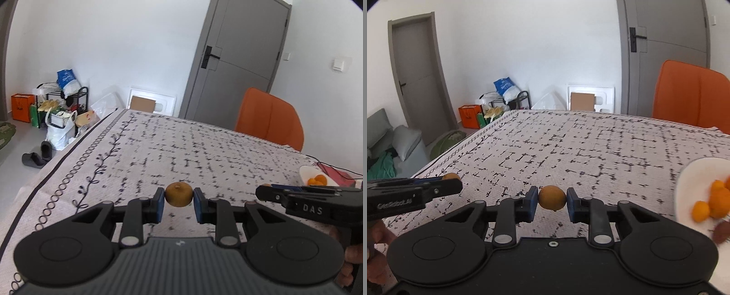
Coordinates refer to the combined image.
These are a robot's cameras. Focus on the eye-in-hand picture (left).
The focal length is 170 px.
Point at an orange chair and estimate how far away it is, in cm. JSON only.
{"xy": [270, 118], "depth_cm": 79.6}
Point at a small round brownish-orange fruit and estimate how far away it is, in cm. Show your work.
Pixel: (178, 195)
Edge pixels: (178, 181), (178, 207)
Apparent size = 207 - 181 = 26 px
Physical size ≈ 2.3 cm
Depth = focal length * physical size / apparent size = 170 * 2.3 / 26 = 15.0 cm
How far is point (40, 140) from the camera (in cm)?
130.1
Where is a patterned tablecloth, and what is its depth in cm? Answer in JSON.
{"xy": [181, 147], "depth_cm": 33.6}
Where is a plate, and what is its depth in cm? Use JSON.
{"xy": [304, 172], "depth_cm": 32.1}
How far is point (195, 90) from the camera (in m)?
1.592
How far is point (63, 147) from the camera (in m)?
1.315
